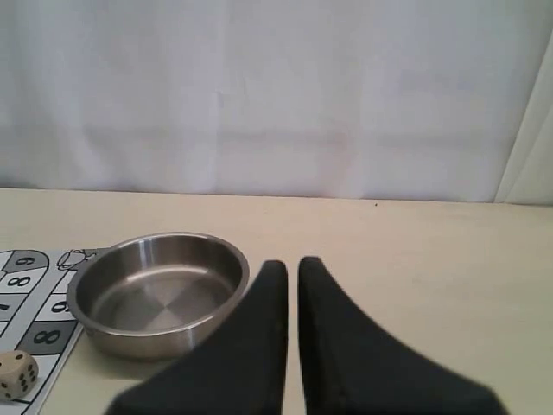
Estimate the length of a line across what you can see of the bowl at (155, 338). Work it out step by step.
Physical span ≈ 17.4 cm
Edges: (90, 339), (228, 242)
Apparent span = √((228 − 90)² + (339 − 242)²) = 169 px
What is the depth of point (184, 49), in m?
0.622
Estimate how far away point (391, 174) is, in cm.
71.3
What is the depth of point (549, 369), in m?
0.397
